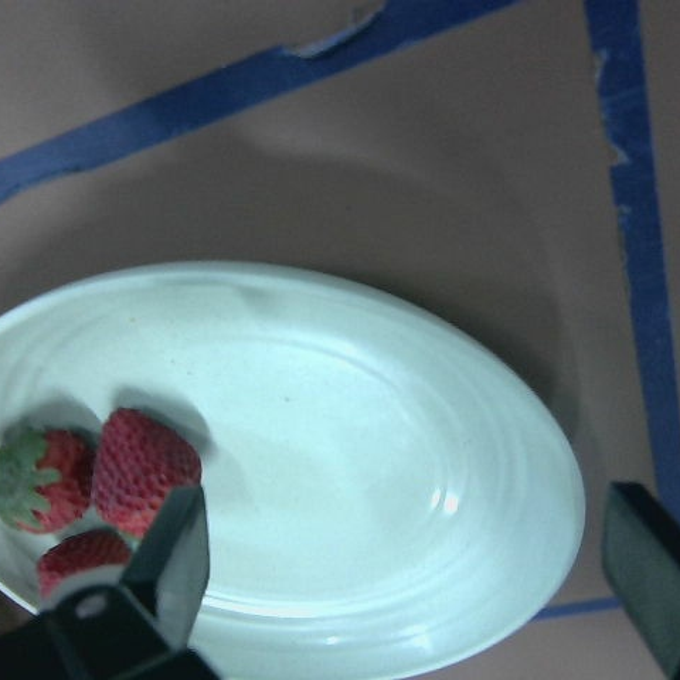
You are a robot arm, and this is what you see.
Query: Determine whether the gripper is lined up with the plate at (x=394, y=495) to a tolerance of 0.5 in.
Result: no
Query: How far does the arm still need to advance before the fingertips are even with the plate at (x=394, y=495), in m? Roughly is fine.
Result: The plate at (x=394, y=495) is 0.06 m ahead.
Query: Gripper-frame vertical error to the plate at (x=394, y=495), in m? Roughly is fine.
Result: Move the gripper 0.03 m down.
